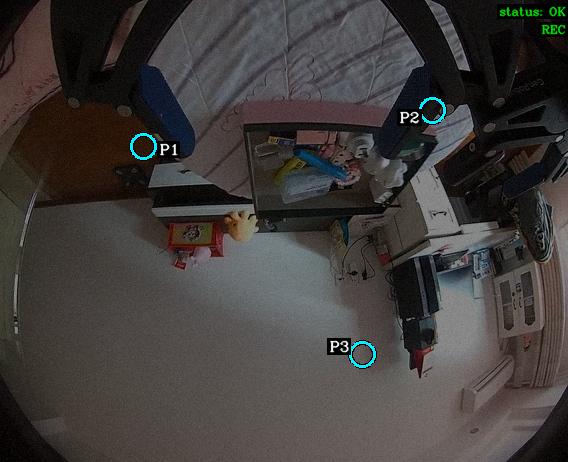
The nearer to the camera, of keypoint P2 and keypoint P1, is keypoint P2.
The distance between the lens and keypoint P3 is one hundred eighteen centimetres.
